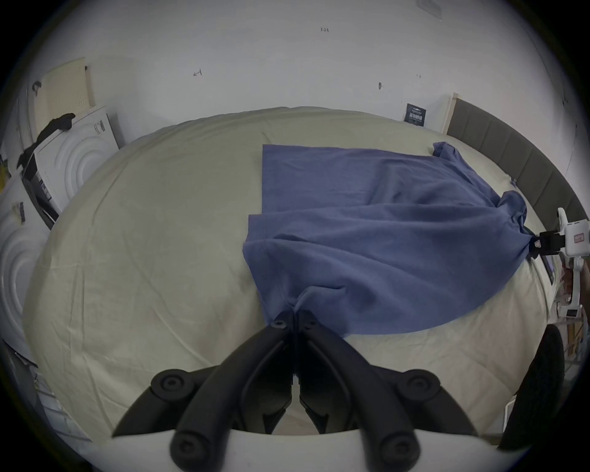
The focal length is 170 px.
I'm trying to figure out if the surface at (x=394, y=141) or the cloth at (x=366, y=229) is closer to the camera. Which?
The cloth at (x=366, y=229)
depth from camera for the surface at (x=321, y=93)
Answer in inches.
28.0 inches
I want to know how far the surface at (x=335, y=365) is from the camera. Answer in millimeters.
58 millimeters
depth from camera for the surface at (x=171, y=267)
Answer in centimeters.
13.5 centimeters
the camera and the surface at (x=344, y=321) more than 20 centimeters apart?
Nope
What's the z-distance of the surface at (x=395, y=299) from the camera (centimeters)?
12.1 centimeters
